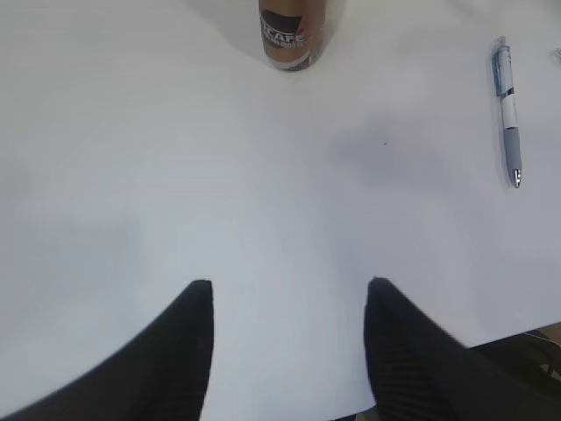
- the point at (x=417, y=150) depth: 407 mm.
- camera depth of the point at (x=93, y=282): 389 mm.
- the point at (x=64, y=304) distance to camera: 386 mm.
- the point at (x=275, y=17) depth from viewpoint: 348 mm.
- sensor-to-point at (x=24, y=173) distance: 412 mm.
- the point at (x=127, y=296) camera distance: 386 mm.
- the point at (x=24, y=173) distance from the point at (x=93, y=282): 126 mm.
